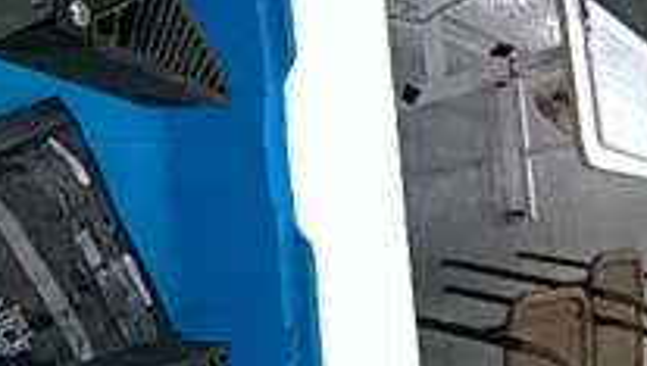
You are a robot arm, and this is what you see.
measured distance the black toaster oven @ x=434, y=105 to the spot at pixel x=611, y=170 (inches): not visible
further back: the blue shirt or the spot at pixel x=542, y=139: not in this picture
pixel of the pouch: x=32, y=239
